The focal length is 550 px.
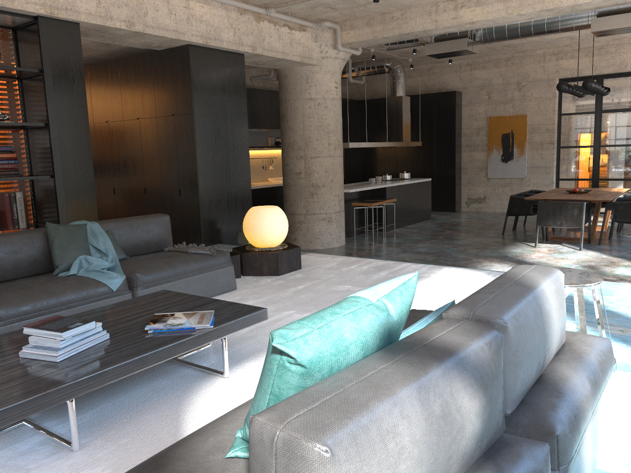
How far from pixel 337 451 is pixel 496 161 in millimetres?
13475

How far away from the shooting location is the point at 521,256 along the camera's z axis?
8.12 metres

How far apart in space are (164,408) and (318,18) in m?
7.14

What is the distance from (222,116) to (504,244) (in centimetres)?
506

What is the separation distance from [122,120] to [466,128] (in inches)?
355

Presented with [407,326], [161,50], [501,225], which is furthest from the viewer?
[501,225]

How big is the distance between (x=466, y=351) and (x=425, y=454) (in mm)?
323

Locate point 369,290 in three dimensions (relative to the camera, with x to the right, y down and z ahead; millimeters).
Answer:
(148, 148, 1503)

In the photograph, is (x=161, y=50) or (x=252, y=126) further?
(x=252, y=126)

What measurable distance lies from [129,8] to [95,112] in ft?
8.54

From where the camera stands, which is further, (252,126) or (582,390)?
(252,126)

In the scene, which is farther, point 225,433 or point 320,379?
point 225,433

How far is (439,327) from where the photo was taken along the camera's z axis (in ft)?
5.02

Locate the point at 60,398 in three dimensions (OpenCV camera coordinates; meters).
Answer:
(-0.99, 0.63, 2.12)

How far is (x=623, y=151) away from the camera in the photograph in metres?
12.1

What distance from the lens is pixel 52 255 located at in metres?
3.94

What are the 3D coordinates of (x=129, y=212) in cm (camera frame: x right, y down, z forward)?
(-272, -36, 799)

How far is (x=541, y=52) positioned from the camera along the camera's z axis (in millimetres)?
12581

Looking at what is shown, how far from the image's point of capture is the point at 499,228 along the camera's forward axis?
10.9 meters

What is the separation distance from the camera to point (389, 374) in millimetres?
1223

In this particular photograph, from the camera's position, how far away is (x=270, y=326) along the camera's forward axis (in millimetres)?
3764

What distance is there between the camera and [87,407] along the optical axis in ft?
8.54

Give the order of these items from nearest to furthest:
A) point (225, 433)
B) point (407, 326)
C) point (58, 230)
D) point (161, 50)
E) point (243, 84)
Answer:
point (225, 433), point (407, 326), point (58, 230), point (161, 50), point (243, 84)
